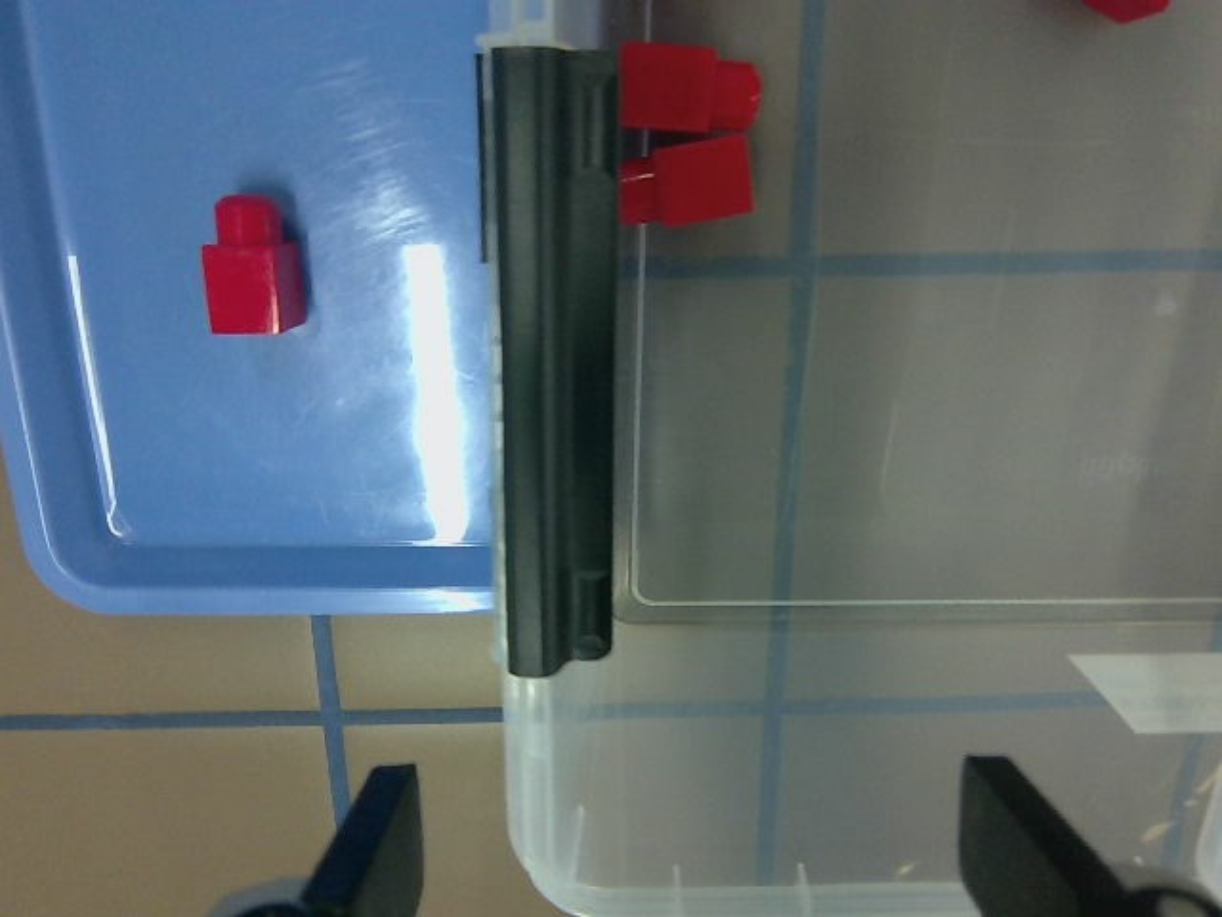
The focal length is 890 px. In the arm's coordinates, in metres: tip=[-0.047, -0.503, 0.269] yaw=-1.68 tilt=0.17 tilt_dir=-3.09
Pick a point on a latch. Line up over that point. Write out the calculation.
Latch: at (554, 365)
Where the gripper would land: (627, 418)
Gap right in the image ~ -0.025 m
Gap up in the image ~ 0.058 m
Image right, in the arm's axes = (cos(yaw), sin(yaw)) = (cos(-1.68), sin(-1.68)) = (-0.109, -0.994)
Image up, in the arm's axes = (-sin(yaw), cos(yaw)) = (0.994, -0.109)
Move = gap right * image right + gap up * image up = -0.025 * (-0.109, -0.994) + 0.058 * (0.994, -0.109) = (0.060, 0.019) m
New position = tip + move = (-0.047, -0.503) + (0.060, 0.019) = (0.013, -0.484) m
Length of the move = sqrt(0.060**2 + 0.019**2) = 0.063 m
Lined up to begin with (within 0.02 m)? 0.063 >= 0.02, so no
